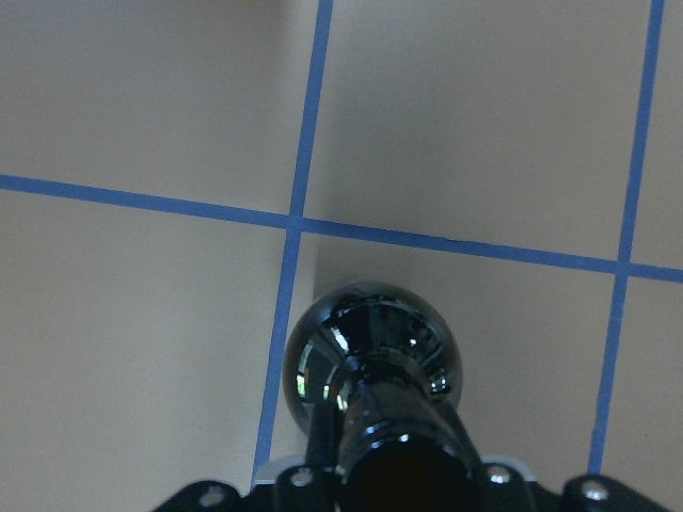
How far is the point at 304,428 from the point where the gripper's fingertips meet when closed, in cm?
3.8

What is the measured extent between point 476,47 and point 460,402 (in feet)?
0.835

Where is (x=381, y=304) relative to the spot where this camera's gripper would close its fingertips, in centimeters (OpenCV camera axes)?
(0.2, -4.0, 2.9)

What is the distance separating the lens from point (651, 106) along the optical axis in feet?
1.183

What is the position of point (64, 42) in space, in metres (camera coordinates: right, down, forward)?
(-0.191, -0.145, 0.334)

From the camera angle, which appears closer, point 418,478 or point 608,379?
point 418,478

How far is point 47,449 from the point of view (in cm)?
33.6

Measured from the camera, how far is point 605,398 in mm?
361

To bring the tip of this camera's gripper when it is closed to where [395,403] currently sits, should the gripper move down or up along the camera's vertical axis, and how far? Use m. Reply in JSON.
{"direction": "up", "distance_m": 0.021}

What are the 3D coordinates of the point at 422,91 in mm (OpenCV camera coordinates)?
(54, -116, 350)

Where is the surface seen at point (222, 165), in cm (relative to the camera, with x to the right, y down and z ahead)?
(-8.6, -6.2, 34.1)

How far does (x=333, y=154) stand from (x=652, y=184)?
23.5 cm

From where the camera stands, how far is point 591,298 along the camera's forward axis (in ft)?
1.180

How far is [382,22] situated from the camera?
1.140 feet

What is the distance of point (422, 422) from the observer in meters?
0.111

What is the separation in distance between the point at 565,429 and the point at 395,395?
0.286m

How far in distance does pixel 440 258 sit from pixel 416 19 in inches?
6.70

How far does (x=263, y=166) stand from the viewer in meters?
0.343

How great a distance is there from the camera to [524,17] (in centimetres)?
35.4

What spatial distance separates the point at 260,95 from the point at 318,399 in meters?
0.238

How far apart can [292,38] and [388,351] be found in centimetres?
25.6

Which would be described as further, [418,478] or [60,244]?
[60,244]

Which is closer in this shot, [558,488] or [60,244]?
[60,244]

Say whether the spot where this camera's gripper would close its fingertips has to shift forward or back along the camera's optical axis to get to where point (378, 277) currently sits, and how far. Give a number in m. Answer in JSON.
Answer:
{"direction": "forward", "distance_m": 0.189}

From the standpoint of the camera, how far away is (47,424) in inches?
13.22
